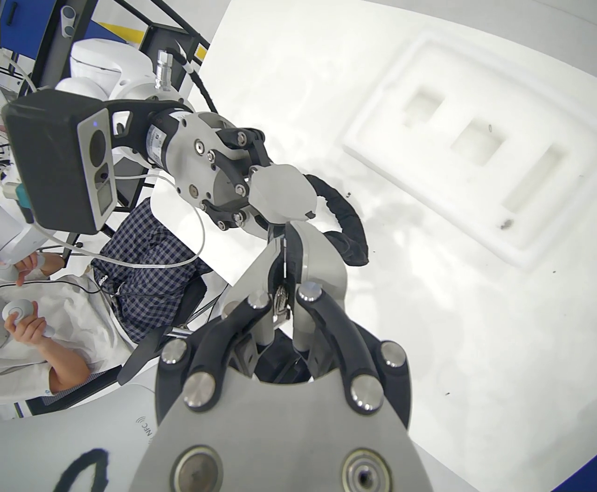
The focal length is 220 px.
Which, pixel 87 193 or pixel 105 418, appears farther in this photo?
pixel 105 418

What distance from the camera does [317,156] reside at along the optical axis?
0.410 metres

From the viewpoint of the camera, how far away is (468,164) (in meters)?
0.293

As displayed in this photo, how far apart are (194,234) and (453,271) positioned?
0.529m

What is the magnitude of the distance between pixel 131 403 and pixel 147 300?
42.9 centimetres

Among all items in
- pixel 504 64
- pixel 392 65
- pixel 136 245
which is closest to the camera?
pixel 504 64

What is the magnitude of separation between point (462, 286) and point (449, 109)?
262 mm

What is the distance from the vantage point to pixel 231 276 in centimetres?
49.7

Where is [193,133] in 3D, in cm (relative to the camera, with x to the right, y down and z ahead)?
(-7.2, -7.7, 16.3)

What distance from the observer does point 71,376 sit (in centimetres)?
66.0

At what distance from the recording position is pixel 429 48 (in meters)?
0.304

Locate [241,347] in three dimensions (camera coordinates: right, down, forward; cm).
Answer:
(-1.7, 3.8, 7.5)

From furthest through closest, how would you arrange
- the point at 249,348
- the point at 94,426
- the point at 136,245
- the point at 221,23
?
the point at 136,245 > the point at 221,23 > the point at 94,426 > the point at 249,348

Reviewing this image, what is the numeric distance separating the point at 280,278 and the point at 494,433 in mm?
479

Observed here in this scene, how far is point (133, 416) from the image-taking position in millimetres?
277

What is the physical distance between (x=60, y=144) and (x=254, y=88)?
0.462 m

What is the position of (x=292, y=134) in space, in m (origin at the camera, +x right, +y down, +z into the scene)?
(0.002, -0.200, 0.429)

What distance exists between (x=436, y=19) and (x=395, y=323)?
0.498 metres

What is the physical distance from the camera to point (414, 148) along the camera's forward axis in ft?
1.044

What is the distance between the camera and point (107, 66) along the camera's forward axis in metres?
0.186

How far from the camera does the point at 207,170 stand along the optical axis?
170mm

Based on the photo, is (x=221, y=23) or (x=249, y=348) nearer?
(x=249, y=348)

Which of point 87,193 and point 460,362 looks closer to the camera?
point 87,193
